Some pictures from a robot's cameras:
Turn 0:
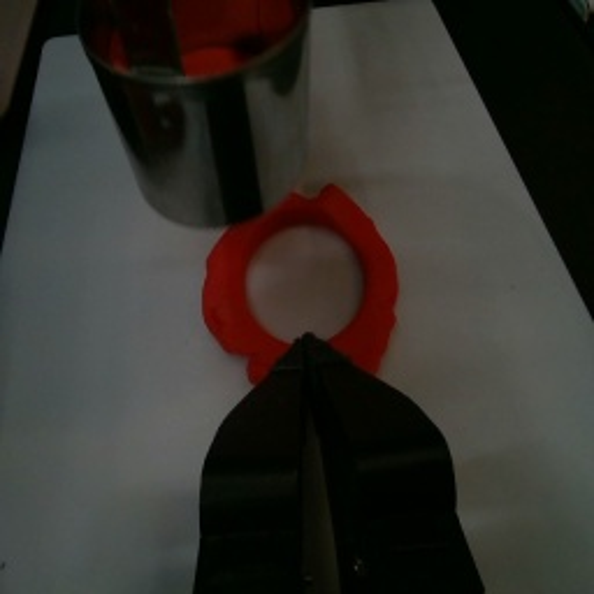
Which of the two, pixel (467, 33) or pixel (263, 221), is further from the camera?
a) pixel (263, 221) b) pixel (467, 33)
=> b) pixel (467, 33)
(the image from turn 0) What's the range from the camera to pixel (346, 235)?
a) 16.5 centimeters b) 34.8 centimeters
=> a) 16.5 centimeters
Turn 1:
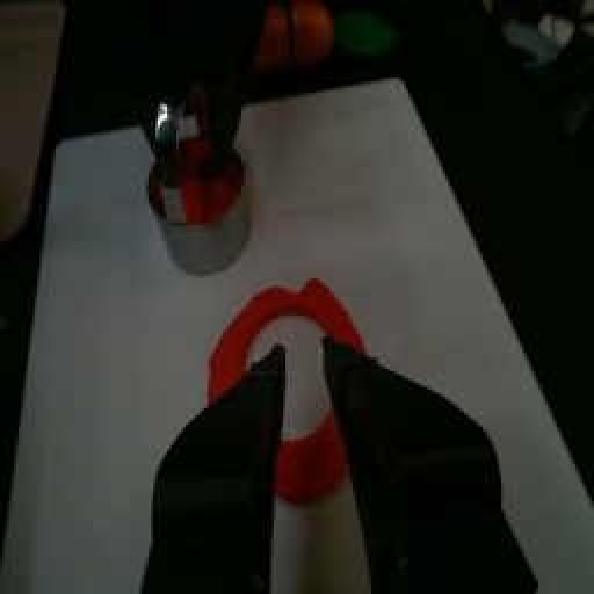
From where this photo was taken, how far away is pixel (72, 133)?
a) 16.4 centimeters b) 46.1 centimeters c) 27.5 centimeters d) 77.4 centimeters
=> c) 27.5 centimeters
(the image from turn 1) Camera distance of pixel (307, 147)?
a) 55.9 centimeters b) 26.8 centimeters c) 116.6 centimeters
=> b) 26.8 centimeters
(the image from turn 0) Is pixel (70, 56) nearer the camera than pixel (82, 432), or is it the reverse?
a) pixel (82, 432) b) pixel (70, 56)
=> a) pixel (82, 432)
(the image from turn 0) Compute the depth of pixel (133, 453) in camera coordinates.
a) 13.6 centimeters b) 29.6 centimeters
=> a) 13.6 centimeters
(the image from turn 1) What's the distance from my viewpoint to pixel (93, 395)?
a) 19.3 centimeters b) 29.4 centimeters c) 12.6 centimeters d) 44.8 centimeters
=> a) 19.3 centimeters
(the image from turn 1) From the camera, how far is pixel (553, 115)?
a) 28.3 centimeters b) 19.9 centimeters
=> a) 28.3 centimeters
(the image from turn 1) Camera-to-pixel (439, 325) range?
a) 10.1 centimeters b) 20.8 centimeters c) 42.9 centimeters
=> b) 20.8 centimeters
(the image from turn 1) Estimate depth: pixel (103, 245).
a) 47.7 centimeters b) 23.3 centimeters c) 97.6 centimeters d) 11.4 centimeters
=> b) 23.3 centimeters
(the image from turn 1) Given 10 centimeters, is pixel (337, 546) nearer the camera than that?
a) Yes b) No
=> b) No
